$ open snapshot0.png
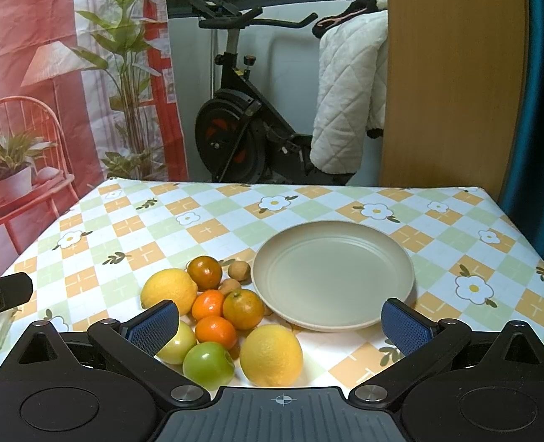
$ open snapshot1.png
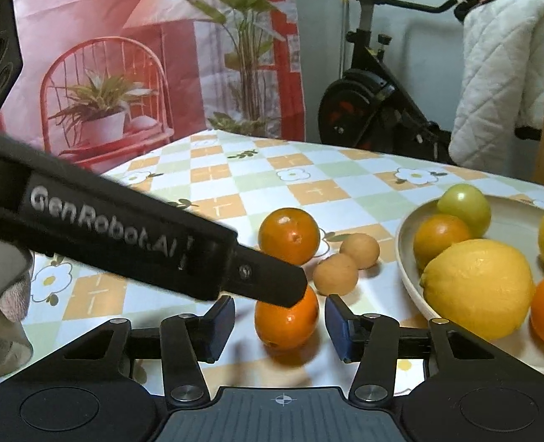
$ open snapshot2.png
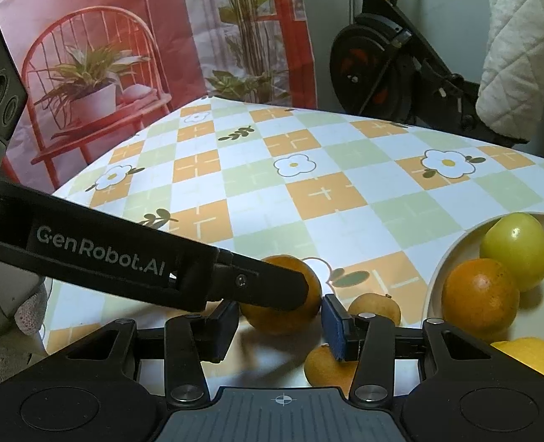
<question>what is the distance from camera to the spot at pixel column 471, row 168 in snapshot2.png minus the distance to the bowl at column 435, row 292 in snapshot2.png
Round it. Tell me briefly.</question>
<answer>5 in farther.</answer>
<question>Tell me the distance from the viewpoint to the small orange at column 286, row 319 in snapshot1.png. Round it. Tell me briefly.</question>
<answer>6 in from the camera.</answer>
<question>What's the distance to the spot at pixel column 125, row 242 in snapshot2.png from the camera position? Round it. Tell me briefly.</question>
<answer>3 in, roughly.</answer>
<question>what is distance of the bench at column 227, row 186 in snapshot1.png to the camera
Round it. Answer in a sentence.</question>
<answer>I'd say 15 in.</answer>
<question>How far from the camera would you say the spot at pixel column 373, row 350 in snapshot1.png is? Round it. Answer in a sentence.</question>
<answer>It's roughly 3 in from the lens.</answer>
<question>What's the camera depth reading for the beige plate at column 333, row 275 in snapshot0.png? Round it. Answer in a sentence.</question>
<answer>It's about 15 in away.</answer>
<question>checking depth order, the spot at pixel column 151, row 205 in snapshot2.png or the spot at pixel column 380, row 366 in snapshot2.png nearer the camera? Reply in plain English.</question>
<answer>The spot at pixel column 380, row 366 in snapshot2.png, by the look of it.</answer>
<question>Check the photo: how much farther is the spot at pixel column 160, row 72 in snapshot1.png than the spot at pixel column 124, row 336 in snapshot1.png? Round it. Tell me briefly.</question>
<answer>Roughly 30 in.</answer>
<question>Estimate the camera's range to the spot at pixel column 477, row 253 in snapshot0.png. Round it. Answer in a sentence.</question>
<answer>Its depth is about 15 in.</answer>
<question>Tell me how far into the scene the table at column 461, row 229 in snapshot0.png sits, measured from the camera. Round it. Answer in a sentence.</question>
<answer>Its depth is about 18 in.</answer>
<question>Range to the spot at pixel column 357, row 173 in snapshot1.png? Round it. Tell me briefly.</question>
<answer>Roughly 15 in.</answer>
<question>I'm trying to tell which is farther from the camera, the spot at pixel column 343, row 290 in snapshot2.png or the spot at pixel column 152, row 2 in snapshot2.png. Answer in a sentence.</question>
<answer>The spot at pixel column 152, row 2 in snapshot2.png is further.</answer>
